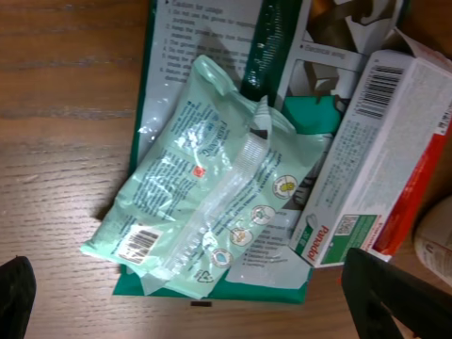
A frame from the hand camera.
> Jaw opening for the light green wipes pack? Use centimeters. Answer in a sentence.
A grasp on the light green wipes pack requires a jaw opening of about 7.5cm.
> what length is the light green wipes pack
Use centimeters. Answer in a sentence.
The maximum extent of the light green wipes pack is roughly 12.6cm.
